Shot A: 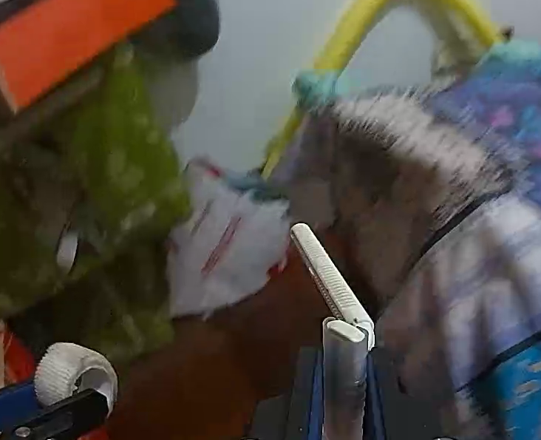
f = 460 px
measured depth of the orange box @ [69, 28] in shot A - 45.0 centimeters
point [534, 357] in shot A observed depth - 28.5 centimeters
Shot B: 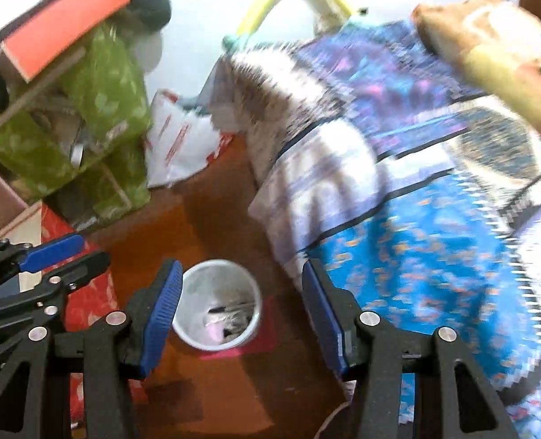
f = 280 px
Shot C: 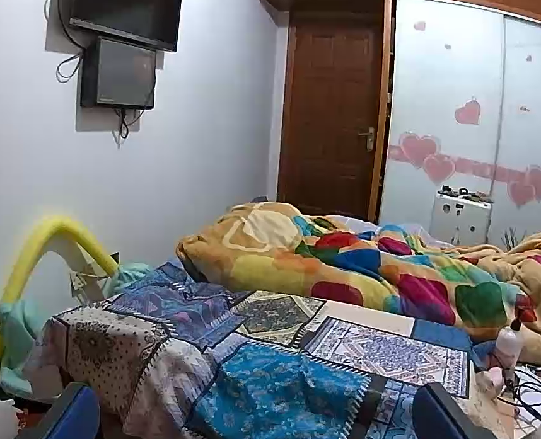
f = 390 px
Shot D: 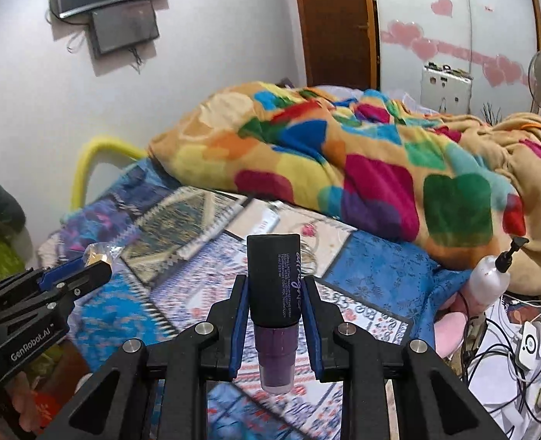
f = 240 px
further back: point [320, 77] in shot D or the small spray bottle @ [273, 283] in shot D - Point [320, 77] in shot D
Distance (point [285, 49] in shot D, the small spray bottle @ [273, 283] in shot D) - 280.9 centimeters
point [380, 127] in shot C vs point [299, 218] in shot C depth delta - 117.3 centimeters
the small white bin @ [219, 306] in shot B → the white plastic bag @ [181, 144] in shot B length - 51.9 centimeters
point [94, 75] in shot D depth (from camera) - 80.5 centimeters
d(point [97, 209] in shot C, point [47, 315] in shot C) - 50.7 centimeters
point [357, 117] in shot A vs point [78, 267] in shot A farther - Point [78, 267] in shot A
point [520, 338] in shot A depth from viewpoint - 29.6 centimeters
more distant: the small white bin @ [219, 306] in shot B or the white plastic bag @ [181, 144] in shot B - The white plastic bag
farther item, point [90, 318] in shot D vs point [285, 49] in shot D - Point [285, 49] in shot D
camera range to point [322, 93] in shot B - 30.2 centimeters
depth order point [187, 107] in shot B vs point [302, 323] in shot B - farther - Point [187, 107] in shot B
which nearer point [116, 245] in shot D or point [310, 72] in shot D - Point [116, 245] in shot D
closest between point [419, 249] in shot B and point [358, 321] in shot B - Point [358, 321] in shot B
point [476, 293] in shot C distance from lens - 90.7 centimeters
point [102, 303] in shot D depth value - 31.8 centimeters
